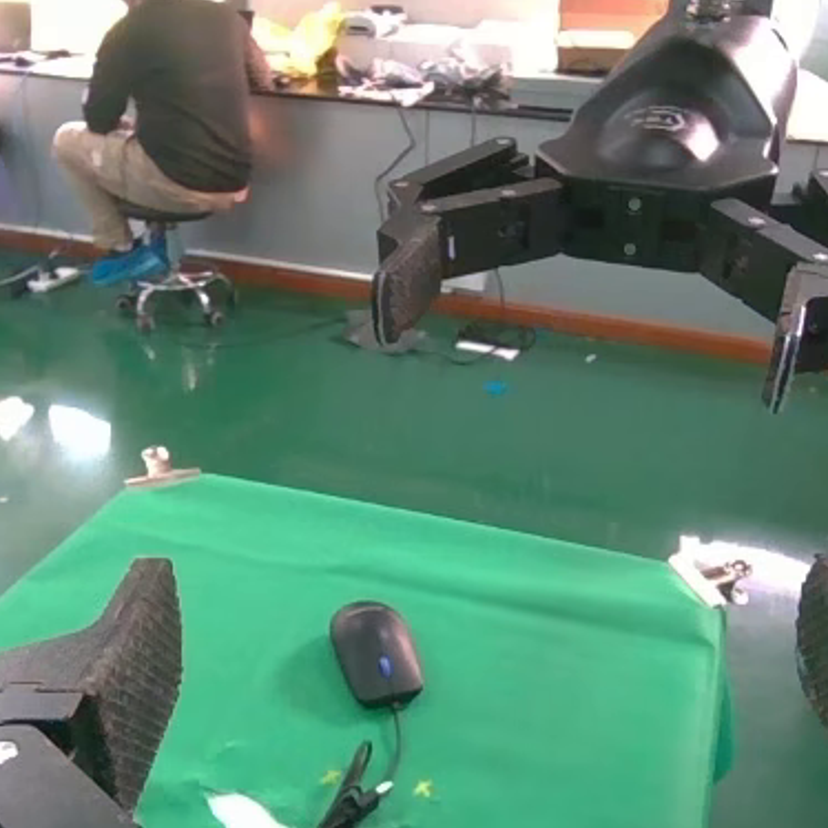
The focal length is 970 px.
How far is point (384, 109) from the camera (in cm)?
301.1
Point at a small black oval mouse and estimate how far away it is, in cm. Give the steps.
Position in the image: (377, 651)
Edges: (359, 603), (395, 710)
Apparent size = sqrt((395 - 359)^2 + (710 - 603)^2) = 113 px
True size ≈ 9.0 cm
Distance from the camera = focal length * true size / apparent size = 970 * 9.0 / 113 = 77.3 cm
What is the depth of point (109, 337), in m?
3.08
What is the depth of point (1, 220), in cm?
366.5
